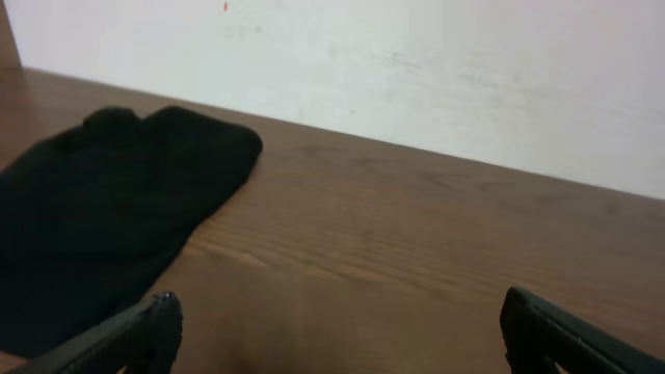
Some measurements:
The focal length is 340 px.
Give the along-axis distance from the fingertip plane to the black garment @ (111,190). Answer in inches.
Roughly 7.9 inches.
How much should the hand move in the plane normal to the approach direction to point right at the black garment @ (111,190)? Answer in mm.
To center the black garment @ (111,190) on the tool axis, the gripper moves 203 millimeters to the left and 64 millimeters down.
